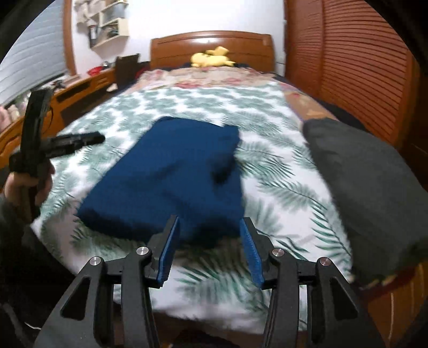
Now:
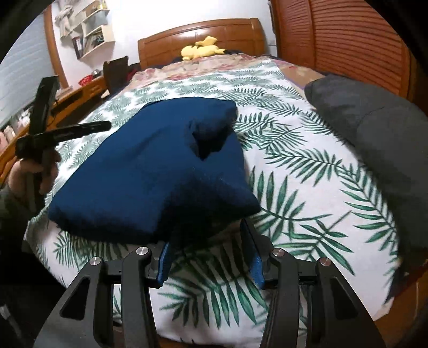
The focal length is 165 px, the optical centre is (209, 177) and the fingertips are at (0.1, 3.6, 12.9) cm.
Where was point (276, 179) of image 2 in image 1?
[263, 204]
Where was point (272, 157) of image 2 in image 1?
[262, 186]
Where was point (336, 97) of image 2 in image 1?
[327, 141]
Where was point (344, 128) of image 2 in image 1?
[327, 170]
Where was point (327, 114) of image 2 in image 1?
[316, 153]
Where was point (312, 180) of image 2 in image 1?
[290, 208]
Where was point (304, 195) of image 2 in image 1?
[282, 219]
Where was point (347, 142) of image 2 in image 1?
[325, 181]
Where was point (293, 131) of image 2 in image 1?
[284, 163]
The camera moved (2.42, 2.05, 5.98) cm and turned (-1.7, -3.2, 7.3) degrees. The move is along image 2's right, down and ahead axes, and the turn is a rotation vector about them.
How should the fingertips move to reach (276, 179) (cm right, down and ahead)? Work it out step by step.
Match in image 1: (263, 204)
Lens distortion: too large to triangulate
Estimated depth ≈ 17.0 cm
Right of the camera ≈ 7.4 cm
Down from the camera ≈ 0.2 cm
Offset = (right, down, depth) - fingertips = (7.4, 0.2, 17.0) - (0.1, 3.6, 12.9) = (7.3, -3.4, 4.1) cm
Between the fingers? no
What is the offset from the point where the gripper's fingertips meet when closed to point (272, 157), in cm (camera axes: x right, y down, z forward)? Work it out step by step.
Match in image 1: (262, 186)
Lens distortion: small
Without the rotation = (262, 186) rotated by (1.7, 3.2, -7.3) degrees = (273, 174)
Disparity in y = 174 - 157 = 17 px
Pixels from centre = 174 - 177 = -3 px
Depth = (focal length * move down - pixels from centre * move ahead) / disparity = (165 * 2.05 - (-3) * 5.98) / 17 = (338.25 - (-17.94)) / 17 = 356.19 / 17 = 21.0 cm
Right of the camera ≈ 8.5 cm
Down from the camera ≈ -2.7 cm
Offset = (right, down, depth) - fingertips = (8.5, -2.7, 21.0) - (0.1, 3.6, 12.9) = (8.4, -6.3, 8.1) cm
Between the fingers? no
